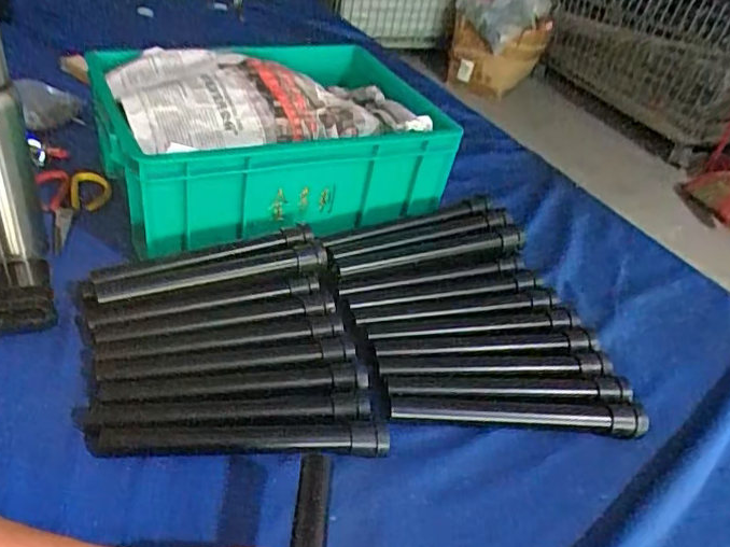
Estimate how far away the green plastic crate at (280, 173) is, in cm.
77.2
